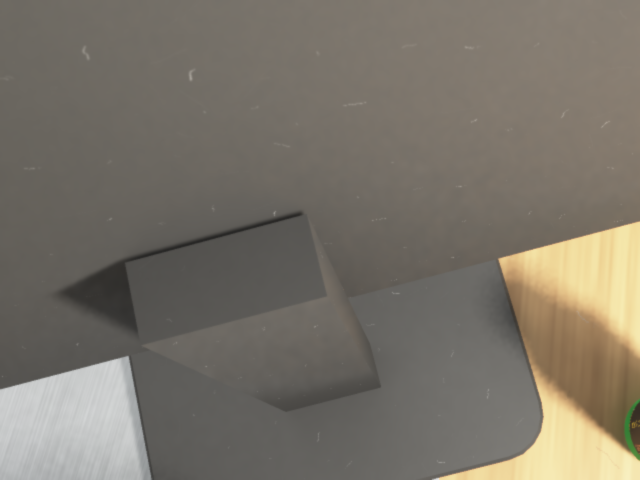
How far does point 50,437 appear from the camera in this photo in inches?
21.76

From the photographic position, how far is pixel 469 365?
525 mm

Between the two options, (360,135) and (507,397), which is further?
(507,397)

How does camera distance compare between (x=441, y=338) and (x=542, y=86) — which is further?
(x=441, y=338)

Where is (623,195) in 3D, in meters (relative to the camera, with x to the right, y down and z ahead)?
(0.112, -0.016, 0.350)

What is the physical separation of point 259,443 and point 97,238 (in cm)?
29.6

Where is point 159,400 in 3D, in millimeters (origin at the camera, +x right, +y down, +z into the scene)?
(-91, 91, 540)

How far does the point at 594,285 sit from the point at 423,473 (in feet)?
0.47

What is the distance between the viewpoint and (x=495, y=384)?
1.707ft

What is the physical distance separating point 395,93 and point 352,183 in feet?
0.18

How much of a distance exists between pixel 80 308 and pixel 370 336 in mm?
244

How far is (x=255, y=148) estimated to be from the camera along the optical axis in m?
0.22

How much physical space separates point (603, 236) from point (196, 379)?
0.25m

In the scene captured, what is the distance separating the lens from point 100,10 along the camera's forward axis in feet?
0.49

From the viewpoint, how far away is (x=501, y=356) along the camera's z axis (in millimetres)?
524

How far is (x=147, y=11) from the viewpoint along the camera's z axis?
15.4cm

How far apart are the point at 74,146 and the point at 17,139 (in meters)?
0.01

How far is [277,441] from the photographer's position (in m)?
0.53

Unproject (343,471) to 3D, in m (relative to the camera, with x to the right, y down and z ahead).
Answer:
(0.013, 0.126, 0.519)

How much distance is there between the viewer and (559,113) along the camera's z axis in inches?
9.78
